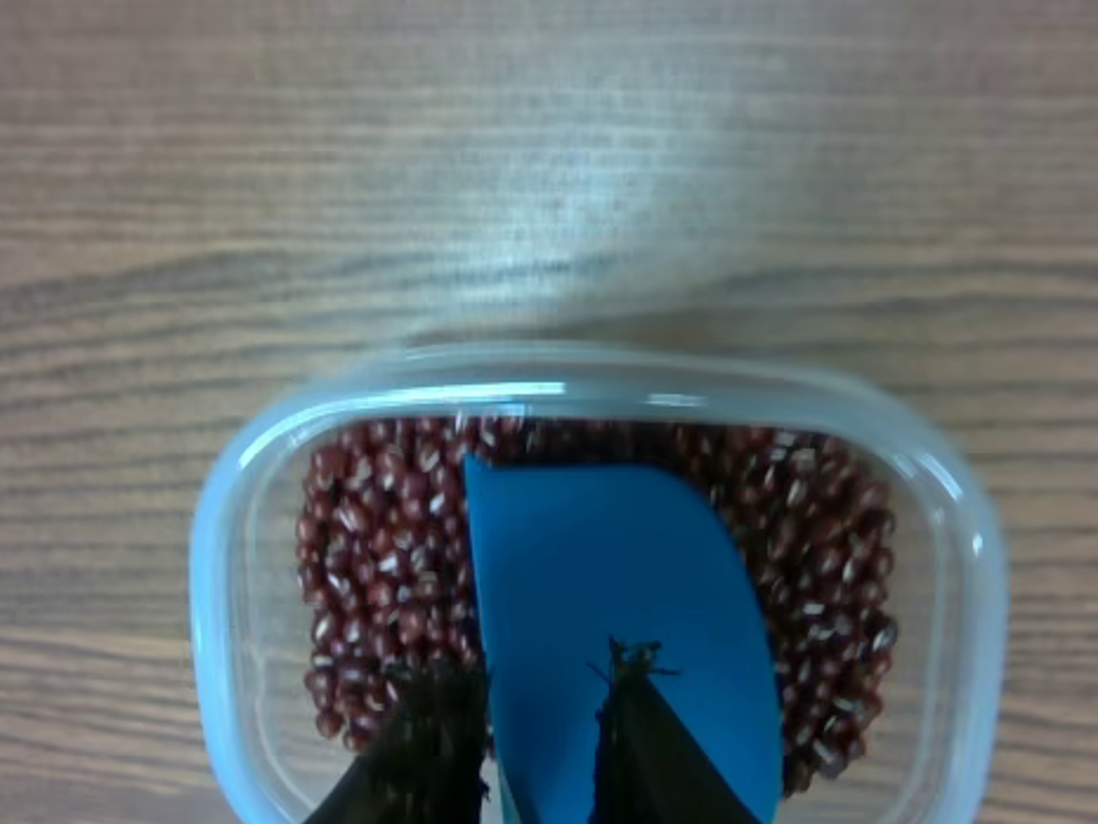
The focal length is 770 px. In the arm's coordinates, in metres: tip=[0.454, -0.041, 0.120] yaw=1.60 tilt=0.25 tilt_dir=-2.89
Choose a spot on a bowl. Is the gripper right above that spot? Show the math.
Bowl: pixel (905, 799)
Spot straight below the gripper: (579, 465)
Offset right in the image ≈ 0.070 m
Offset up in the image ≈ -0.054 m
Image right, in the arm's axes = (cos(yaw), sin(yaw)) = (cos(1.60), sin(1.60)) = (-0.029, 1.000)
Image up, in the arm's axes = (-sin(yaw), cos(yaw)) = (-1.000, -0.029)
Move = offset right × image right + offset up × image up = 0.070 × (-0.029, 1.000) + (-0.054) × (-1.000, -0.029) = (0.052, 0.072) m
New position = tip + move = (0.454, -0.041) + (0.052, 0.072) = (0.506, 0.031) m
Distance to move = √(0.052² + 0.072²) = 0.089 m
Lined up (within 0.02 m)? 0.089 ≥ 0.02, so no
